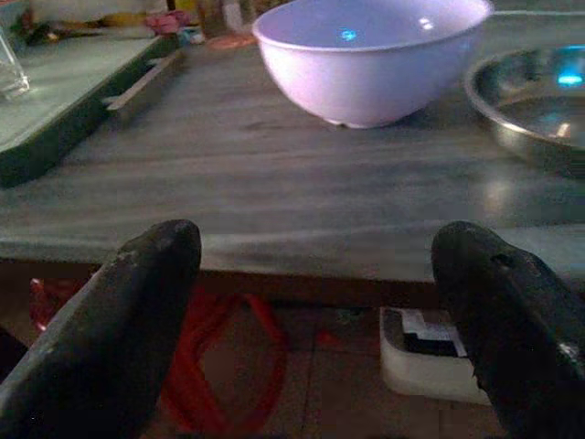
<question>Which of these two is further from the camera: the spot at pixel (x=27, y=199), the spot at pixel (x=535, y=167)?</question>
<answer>the spot at pixel (x=27, y=199)</answer>
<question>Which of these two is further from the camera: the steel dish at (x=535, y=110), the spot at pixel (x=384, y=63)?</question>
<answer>the steel dish at (x=535, y=110)</answer>
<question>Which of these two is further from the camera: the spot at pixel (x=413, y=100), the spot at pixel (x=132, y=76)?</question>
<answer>the spot at pixel (x=132, y=76)</answer>
